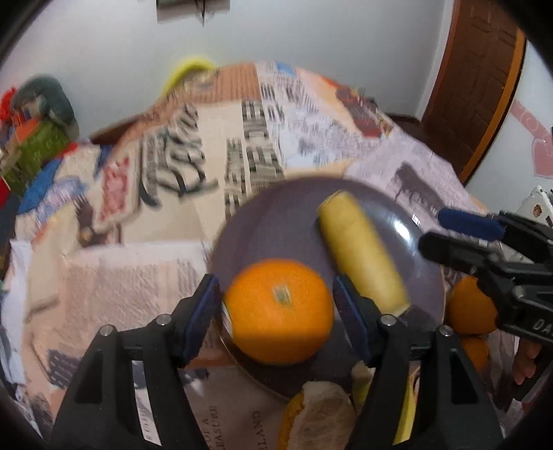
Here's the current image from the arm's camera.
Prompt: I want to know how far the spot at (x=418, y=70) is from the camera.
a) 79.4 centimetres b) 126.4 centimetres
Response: b

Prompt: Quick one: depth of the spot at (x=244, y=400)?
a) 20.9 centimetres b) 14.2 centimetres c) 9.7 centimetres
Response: c

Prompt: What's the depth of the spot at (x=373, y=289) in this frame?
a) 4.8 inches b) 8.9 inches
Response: a

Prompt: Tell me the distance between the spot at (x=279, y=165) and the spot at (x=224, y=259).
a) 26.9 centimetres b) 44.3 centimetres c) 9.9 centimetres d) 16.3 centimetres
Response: d

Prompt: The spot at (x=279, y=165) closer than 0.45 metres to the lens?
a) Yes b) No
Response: a

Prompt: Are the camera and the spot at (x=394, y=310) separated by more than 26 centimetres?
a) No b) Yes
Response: a

